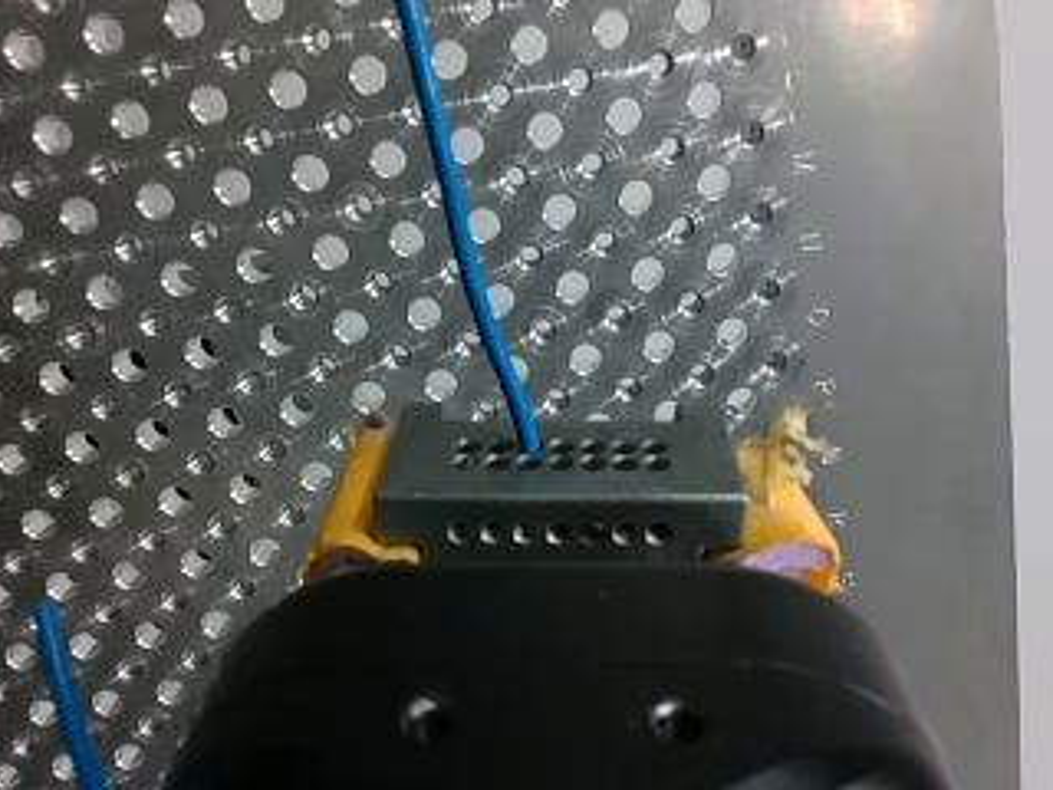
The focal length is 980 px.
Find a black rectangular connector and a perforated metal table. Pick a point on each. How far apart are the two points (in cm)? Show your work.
Black rectangular connector: at (554, 485), depth ≈ 11.3 cm
Perforated metal table: at (916, 248), depth ≈ 25.8 cm
Gap across the image ≈ 10.7 cm
Depth gap = 25.8 - 11.3 = 14.5 cm
Straight-line distance = √(gap across the image² + depth gap²) = √(10.7² + 14.5²) = 18.0 cm
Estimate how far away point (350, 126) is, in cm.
24.7
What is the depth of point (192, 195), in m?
0.251
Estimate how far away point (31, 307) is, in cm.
26.2
